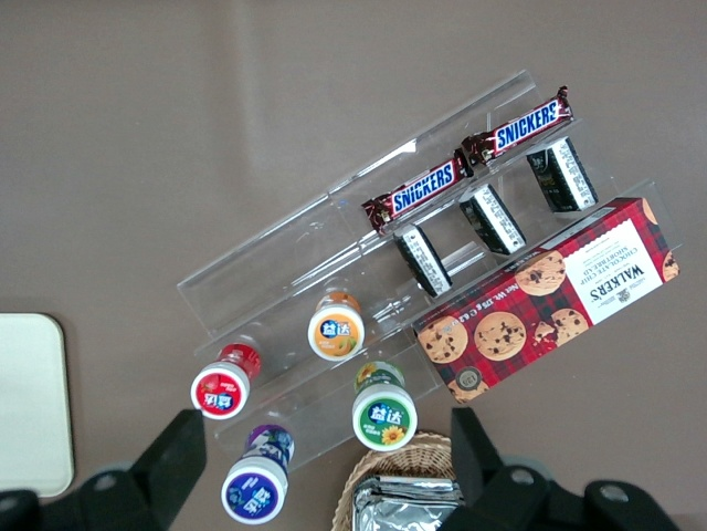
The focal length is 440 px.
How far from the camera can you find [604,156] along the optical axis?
57.4 centimetres

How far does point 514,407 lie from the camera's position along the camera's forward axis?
0.61 m

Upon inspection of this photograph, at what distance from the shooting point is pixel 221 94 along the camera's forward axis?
1.827ft

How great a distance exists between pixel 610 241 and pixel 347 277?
1.006ft

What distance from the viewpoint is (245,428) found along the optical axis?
0.53 meters

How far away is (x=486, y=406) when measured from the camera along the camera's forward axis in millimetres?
610

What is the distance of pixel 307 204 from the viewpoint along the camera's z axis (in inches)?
22.53

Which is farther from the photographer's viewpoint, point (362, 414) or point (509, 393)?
point (509, 393)

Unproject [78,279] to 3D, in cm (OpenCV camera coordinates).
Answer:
(-36.9, 2.2, 58.0)

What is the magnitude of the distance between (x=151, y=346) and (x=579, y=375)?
584 mm

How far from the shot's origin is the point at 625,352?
0.60 m

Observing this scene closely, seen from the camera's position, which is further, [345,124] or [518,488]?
[345,124]

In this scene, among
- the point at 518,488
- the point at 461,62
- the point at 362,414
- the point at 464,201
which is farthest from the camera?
the point at 461,62

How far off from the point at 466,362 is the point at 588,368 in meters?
0.27

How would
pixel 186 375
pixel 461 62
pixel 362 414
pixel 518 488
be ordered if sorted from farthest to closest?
pixel 186 375 > pixel 461 62 > pixel 362 414 > pixel 518 488

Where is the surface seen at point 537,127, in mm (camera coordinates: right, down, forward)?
(180, -137, 447)

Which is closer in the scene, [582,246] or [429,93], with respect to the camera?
[582,246]

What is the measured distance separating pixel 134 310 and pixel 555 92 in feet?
2.02

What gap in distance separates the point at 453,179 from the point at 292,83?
252 millimetres

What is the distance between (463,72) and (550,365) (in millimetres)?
405

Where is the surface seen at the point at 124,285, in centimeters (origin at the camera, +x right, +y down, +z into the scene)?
(-31.2, 3.1, 58.2)

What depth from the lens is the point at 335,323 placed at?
41.1 cm

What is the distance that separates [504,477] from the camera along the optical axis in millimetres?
99
